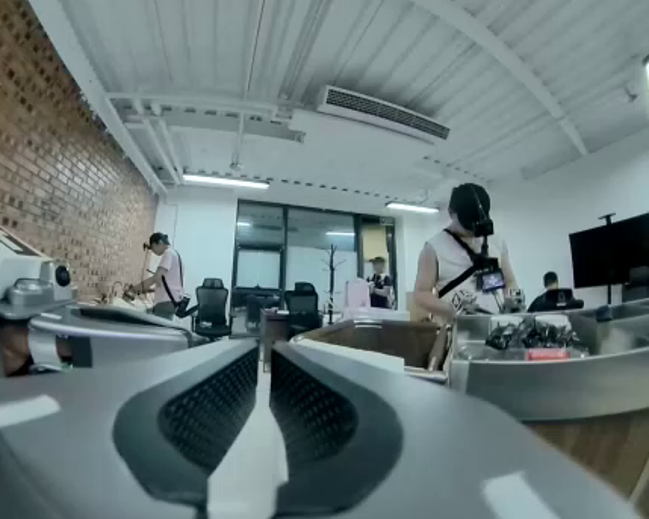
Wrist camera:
Question: camera to the surface at column 319, row 383 distance pls
a: 6.1 in
b: 3.4 in
Answer: b

Question: Work out how far the surface at column 209, row 391 is from the surface at column 277, row 350.
a: 1.5 in
b: 0.7 in
Answer: a

Question: If you stretched a string from the surface at column 319, row 383 straight to the surface at column 208, row 419, how long would it be?
a: 1.8 in
b: 1.0 in
c: 0.6 in
Answer: a

Question: The surface at column 96, row 379 vs the surface at column 209, row 391: is the first one nearer the camera?
a: Yes
b: No
Answer: a

Question: For the log: distance between the surface at column 321, row 360 and the surface at column 96, row 379?
a: 12.4 in
b: 8.1 in
c: 5.2 in
d: 3.4 in
Answer: d

Question: does the camera sit more than 2 in from the surface at column 277, row 350
a: No
b: Yes
Answer: b

